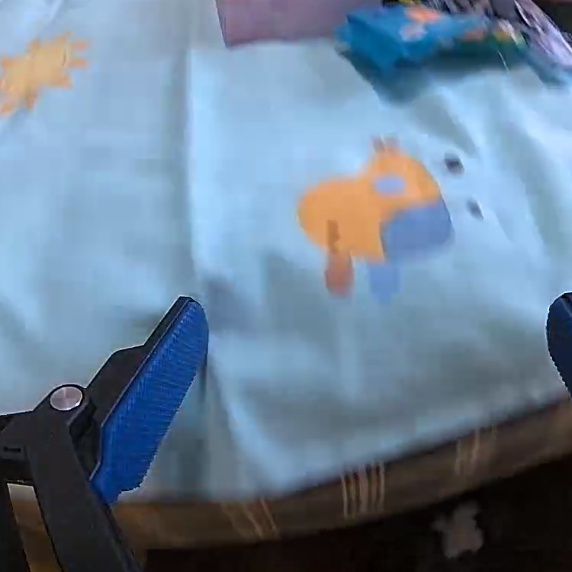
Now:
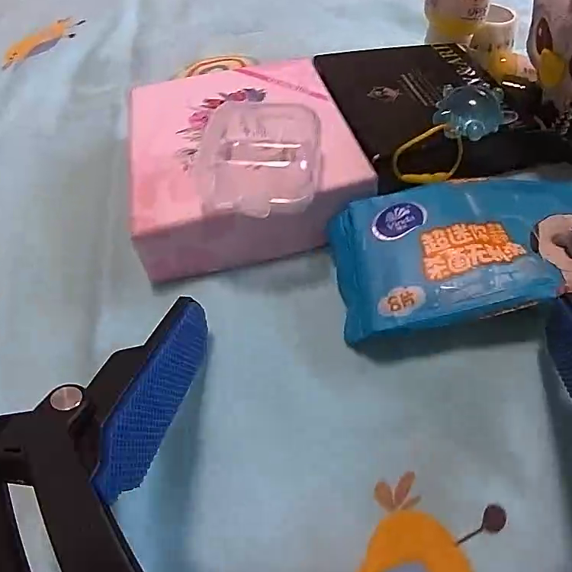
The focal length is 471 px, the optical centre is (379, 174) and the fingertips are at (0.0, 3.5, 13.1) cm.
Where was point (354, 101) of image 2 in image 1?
out of view
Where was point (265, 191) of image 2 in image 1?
out of view
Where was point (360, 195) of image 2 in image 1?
[370, 0]
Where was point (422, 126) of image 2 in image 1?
out of view
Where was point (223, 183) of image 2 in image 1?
out of view
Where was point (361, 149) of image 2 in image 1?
out of view
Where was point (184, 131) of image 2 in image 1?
out of view
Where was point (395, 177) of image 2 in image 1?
out of view
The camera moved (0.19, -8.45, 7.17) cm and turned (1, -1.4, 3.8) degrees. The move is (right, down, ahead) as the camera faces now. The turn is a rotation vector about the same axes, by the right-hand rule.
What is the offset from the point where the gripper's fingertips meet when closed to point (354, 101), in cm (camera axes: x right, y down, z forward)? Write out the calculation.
In image 1: out of view, so can't triangulate
Estimated depth: about 17.0 cm
Right of the camera = (x - centre x) * depth / focal length = (354 - 379) * 17.0 / 471 = -0.9 cm
Down from the camera = (y - centre y) * depth / focal length = (101 - 174) * 17.0 / 471 = -2.6 cm
From the fingertips = (right, down, depth) - fingertips = (-0.9, -2.6, 17.0) - (0.0, 3.5, 13.1) = (-0.9, -6.1, 3.9) cm
Between the fingers? no
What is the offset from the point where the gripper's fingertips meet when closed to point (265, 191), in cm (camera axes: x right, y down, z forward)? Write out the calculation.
In image 1: out of view, so can't triangulate
Estimated depth: about 13.0 cm
Right of the camera = (x - centre x) * depth / focal length = (265 - 379) * 13.0 / 471 = -3.1 cm
Down from the camera = (y - centre y) * depth / focal length = (191 - 174) * 13.0 / 471 = 0.5 cm
From the fingertips = (right, down, depth) - fingertips = (-3.1, 0.5, 13.0) - (0.0, 3.5, 13.1) = (-3.1, -3.0, -0.1) cm
Between the fingers? no
